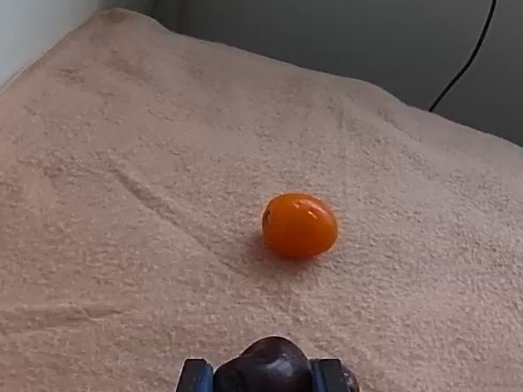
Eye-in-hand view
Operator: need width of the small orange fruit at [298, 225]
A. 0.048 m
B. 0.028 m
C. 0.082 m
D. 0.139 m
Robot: B
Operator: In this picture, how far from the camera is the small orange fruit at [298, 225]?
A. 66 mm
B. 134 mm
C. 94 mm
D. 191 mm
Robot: D
